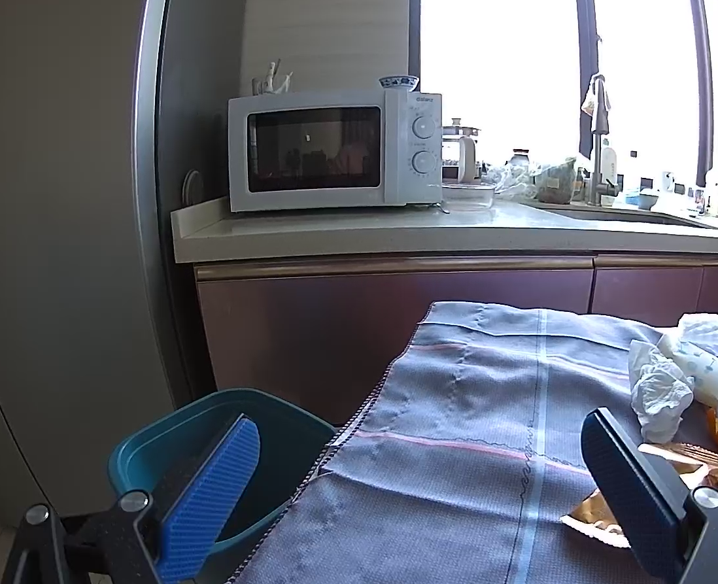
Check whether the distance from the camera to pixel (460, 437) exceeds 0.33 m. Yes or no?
no

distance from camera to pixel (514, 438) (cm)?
24.8

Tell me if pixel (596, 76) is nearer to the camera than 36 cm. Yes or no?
no

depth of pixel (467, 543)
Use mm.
177

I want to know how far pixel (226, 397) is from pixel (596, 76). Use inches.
47.6

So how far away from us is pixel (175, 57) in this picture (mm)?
580

